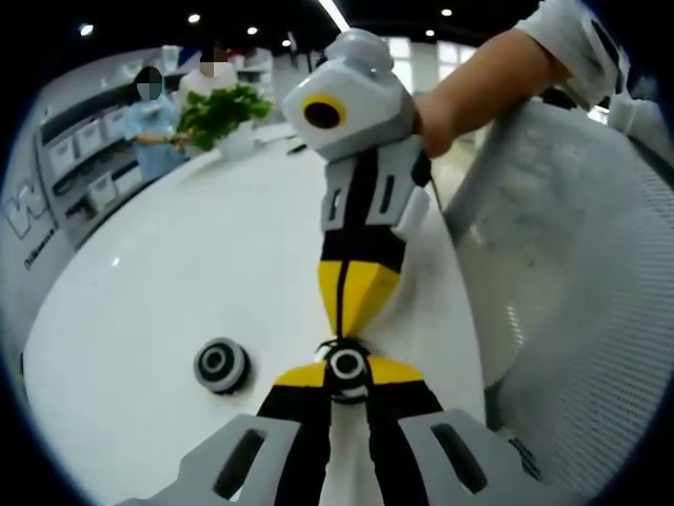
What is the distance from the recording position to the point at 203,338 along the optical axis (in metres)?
0.16

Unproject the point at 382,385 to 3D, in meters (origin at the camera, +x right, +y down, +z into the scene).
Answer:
(0.016, 0.051, 0.079)

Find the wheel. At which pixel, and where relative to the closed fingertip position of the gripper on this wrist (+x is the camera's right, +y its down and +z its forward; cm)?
(348, 362), offset (0.0, 0.3, 0.9)

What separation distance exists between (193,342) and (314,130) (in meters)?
0.19

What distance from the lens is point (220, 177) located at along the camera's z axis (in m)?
0.53

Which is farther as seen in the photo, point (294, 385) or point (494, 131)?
point (494, 131)

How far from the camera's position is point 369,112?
0.10 meters

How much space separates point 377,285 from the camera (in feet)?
0.42

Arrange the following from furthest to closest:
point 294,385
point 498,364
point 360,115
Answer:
point 498,364
point 360,115
point 294,385

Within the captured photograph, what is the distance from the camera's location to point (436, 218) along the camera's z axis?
0.27 metres

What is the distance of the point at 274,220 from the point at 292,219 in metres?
0.03

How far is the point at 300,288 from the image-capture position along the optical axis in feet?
0.65

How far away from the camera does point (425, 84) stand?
345.8 cm

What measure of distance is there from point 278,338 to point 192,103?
838 mm

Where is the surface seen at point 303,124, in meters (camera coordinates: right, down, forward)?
(-0.024, -0.081, 0.117)

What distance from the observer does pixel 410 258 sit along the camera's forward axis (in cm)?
21.5

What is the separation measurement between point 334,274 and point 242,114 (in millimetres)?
741

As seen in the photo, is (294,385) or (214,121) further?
(214,121)

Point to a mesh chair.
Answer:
[569, 265]
